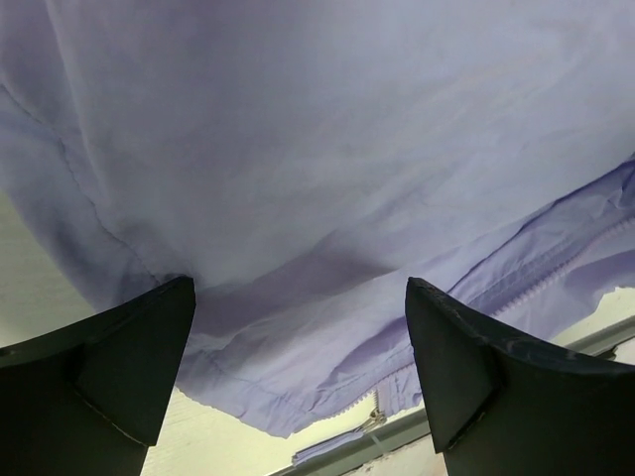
The spot at 234,412 has a depth from the camera of 194 millimeters.
In the real scene, the spot at 55,54 and the spot at 249,454 are separated by 225 millimeters, point to point.
The distance between the lens and the spot at 249,454 is 234 millimeters.
From the look of it, the spot at 331,90 is 136 millimeters from the camera.
The spot at 435,126 lies at a distance from the spot at 234,412 of about 164 millimeters.
The range from the camera to the spot at 55,54 is 98 millimeters.
Along the viewing axis, the spot at 435,126 lies beyond the spot at 237,82 by 40 millimeters.
